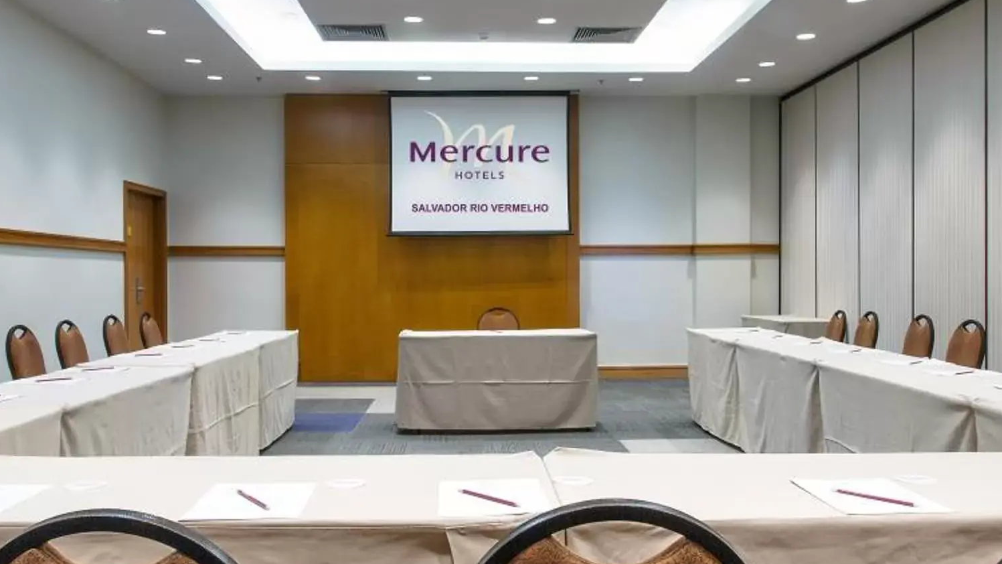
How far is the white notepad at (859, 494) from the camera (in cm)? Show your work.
Opposite edges: (793, 482), (943, 509)
Real size ≈ 31.6 cm
Apparent size = √((943 - 793)² + (509 - 482)²) = 152 px
Focal length ≈ 860 px
Depth = focal length × real size / apparent size = 860 × 31.6 / 152 = 178.8 cm
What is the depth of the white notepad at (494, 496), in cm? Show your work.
Opposite edges: (438, 501), (549, 498)
Real size ≈ 22.8 cm
Apparent size = √((549 - 438)² + (501 - 498)²) = 111 px
Depth = focal length × real size / apparent size = 860 × 22.8 / 111 = 176.6 cm
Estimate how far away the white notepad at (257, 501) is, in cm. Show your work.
Opposite edges: (197, 500), (309, 500)
Real size ≈ 23.1 cm
Apparent size = 309 - 197 = 112 px
Depth = focal length × real size / apparent size = 860 × 23.1 / 112 = 177.4 cm
